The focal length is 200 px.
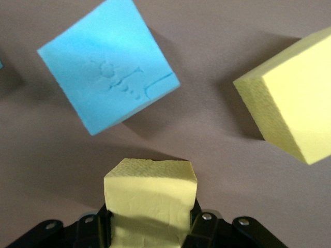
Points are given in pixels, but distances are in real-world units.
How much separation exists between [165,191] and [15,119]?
0.16m

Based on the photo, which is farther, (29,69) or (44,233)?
(29,69)

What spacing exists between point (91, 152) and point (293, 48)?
0.18 m

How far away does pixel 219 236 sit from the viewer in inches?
3.95

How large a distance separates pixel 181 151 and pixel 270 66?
9.6 cm

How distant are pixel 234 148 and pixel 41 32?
19.4cm

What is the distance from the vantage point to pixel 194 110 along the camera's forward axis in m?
0.17

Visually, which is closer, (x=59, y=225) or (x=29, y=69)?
(x=59, y=225)

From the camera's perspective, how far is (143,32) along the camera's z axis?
108 mm

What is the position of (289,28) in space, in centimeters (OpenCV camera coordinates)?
(9.6, -7.5, 15.5)

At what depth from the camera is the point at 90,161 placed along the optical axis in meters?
0.19

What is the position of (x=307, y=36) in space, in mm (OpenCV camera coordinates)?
(110, -69, 154)

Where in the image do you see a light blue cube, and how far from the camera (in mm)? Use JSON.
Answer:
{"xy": [109, 67], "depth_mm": 113}

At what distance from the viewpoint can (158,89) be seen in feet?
0.37

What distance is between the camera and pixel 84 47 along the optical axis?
0.11 metres

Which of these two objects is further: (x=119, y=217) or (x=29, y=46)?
(x=29, y=46)

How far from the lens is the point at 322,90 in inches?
4.18

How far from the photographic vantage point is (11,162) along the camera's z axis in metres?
0.19
